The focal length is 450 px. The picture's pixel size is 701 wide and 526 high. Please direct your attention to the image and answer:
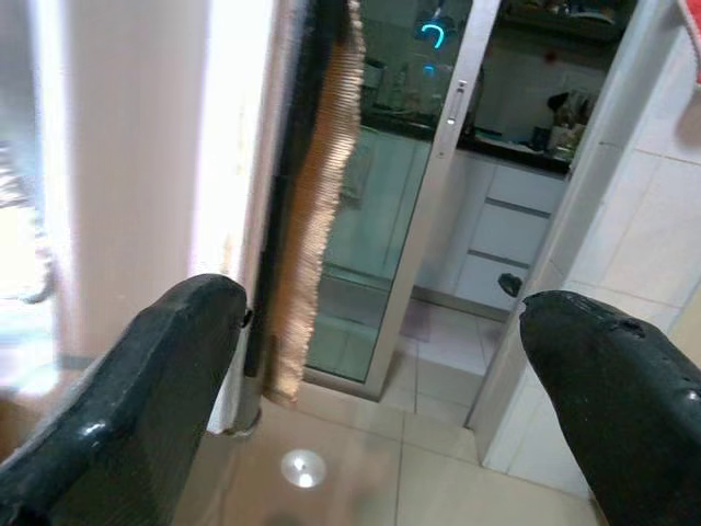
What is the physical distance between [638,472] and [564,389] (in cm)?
2.0

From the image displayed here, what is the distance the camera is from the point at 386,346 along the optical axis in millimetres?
1205

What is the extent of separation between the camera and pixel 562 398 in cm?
8.7

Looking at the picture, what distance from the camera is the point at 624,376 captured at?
7.0 cm

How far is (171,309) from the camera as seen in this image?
0.075m

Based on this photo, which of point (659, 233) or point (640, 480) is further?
point (659, 233)

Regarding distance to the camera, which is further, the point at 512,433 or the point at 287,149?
the point at 512,433

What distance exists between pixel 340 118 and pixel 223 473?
0.938 metres

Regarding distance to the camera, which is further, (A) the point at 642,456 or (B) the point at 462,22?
(B) the point at 462,22

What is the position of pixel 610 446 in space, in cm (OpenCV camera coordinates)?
(4.3, 3.1, 7.3)

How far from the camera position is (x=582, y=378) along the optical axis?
80 millimetres

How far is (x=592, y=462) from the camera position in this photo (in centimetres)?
7.8

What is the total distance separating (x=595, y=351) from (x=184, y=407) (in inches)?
2.76

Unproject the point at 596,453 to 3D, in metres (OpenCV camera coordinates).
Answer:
(0.043, 0.034, 0.077)

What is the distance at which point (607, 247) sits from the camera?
34.79 inches

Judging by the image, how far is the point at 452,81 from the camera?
0.958m
